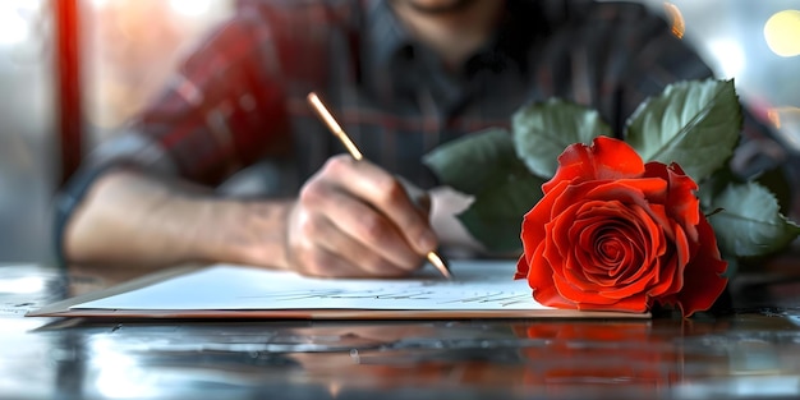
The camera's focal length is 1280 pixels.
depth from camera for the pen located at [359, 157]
about 81.3 centimetres
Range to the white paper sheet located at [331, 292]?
about 72.8 centimetres
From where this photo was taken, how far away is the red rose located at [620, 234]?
about 62.6 centimetres
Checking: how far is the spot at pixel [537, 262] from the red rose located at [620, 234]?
about 4.3 centimetres
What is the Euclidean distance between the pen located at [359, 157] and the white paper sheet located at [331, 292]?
about 11.6 centimetres
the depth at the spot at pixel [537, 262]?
about 63.6 centimetres
